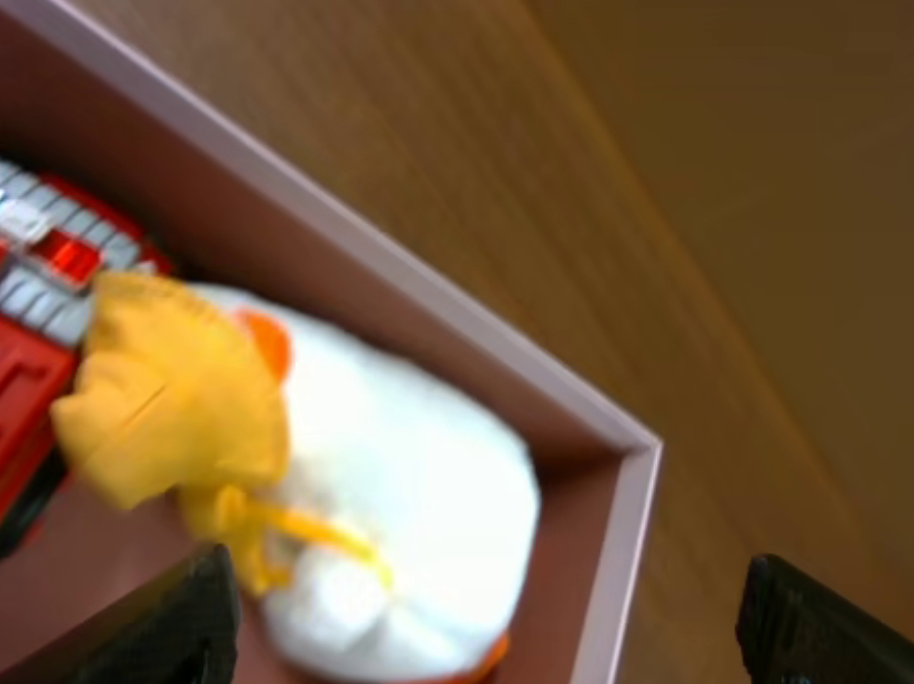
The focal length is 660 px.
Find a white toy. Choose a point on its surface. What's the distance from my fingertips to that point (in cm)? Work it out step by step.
Where the fingertips would meet: pixel (499, 578), depth ≈ 9.5 cm
White toy: pixel (373, 530), depth ≈ 15.3 cm
Forward = object depth - fingertip depth = 15.3 - 9.5 = 5.8 cm
Right of the fingertips ≈ -2.9 cm
Down from the fingertips ≈ 1.0 cm
Straight-line distance = √(forward² + right² + down²) = √(5.8² + (-2.9)² + 1.0²) = 6.6 cm
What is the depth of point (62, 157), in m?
0.16
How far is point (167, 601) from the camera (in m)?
0.07
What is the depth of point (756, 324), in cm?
38.3
